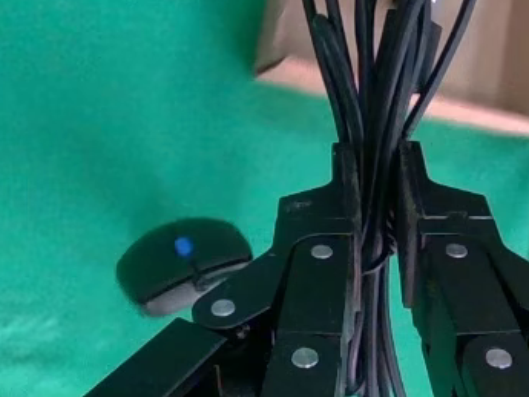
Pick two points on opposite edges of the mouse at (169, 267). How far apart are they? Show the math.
True size ≈ 6.8 cm
Edge pixels: (128, 298), (228, 224)
Size in pixels = √((228 − 128)² + (298 − 224)²) = 124 px
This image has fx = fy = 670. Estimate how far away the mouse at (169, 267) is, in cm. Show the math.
Depth = focal length × true size / size in pixels = 670 × 6.8 / 124 = 36.7 cm
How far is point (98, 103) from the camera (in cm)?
36.1
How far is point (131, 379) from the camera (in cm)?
8.7
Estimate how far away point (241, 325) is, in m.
0.099
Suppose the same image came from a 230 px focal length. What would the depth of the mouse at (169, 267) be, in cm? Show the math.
Depth = focal length × true size / size in pixels = 230 × 6.8 / 124 = 12.6 cm
